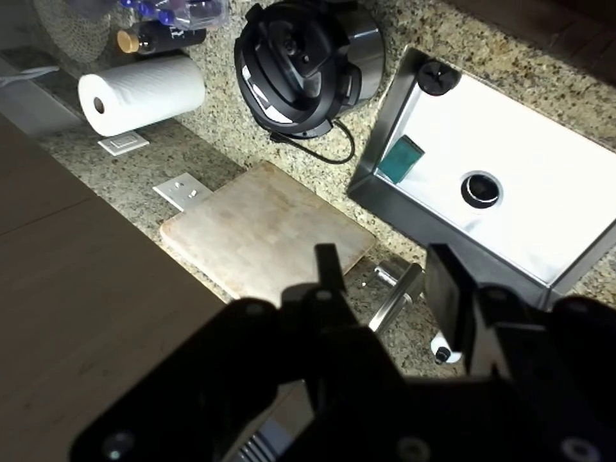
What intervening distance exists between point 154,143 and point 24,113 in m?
0.340

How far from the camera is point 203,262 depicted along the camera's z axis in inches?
39.11

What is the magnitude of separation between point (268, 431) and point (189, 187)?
80.2 centimetres

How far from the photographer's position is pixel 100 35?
1219 mm

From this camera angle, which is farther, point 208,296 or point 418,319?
point 418,319

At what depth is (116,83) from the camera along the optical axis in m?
1.117

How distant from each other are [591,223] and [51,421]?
1042mm

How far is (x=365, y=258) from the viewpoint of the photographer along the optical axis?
3.905 feet

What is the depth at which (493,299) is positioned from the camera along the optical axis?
0.413 ft

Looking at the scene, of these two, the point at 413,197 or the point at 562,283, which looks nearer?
the point at 562,283

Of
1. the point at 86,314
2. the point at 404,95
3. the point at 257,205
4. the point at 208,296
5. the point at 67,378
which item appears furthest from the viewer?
the point at 257,205

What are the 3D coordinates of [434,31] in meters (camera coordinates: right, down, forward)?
(0.228, -0.360, 0.853)

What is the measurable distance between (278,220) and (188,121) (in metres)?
0.485

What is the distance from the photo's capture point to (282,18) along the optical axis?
767mm

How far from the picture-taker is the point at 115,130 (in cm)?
119.0

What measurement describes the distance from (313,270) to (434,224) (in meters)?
0.345

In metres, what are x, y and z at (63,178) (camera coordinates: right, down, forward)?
(-0.363, -0.078, 0.695)

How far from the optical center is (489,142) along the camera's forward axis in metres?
1.060

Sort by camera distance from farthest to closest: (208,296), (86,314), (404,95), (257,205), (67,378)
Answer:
(257,205), (404,95), (208,296), (86,314), (67,378)

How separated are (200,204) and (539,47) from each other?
75.6 cm

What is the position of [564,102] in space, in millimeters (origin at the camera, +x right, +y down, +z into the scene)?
(431, -216, 798)

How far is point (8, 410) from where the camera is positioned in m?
0.456

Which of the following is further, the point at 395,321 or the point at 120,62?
the point at 120,62
